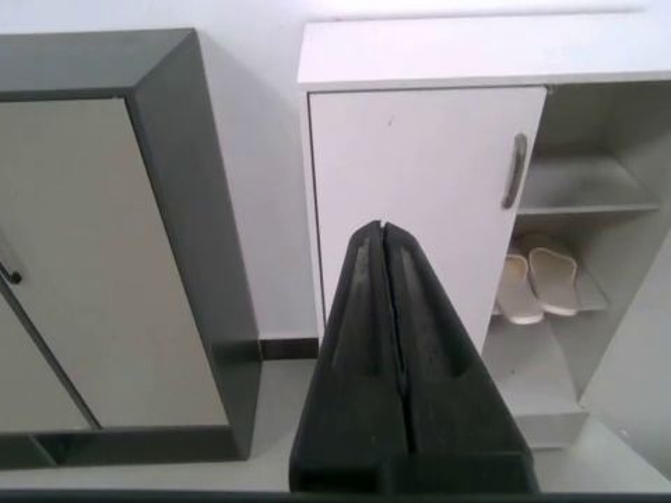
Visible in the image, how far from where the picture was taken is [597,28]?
0.597 m

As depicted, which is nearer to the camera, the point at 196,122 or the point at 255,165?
the point at 196,122

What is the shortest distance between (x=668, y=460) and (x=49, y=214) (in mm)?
940

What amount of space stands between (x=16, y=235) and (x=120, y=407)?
363 millimetres

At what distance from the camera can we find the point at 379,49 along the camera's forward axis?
21.49 inches

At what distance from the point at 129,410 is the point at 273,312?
344mm

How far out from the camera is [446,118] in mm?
479

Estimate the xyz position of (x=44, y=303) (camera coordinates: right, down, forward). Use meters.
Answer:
(-0.399, 0.072, 0.641)

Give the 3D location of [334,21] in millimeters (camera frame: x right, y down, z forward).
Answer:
(-2, -331, 671)

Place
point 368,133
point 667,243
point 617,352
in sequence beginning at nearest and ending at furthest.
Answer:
point 368,133 → point 667,243 → point 617,352

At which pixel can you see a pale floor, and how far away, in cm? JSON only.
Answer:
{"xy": [271, 405], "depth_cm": 102.0}

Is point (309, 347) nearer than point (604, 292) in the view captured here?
No

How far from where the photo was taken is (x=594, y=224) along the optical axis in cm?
79.0

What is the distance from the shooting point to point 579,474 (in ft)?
2.907

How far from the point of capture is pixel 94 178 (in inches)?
20.41

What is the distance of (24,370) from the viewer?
28.90 inches

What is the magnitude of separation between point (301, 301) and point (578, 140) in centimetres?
61.0

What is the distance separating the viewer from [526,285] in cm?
78.4
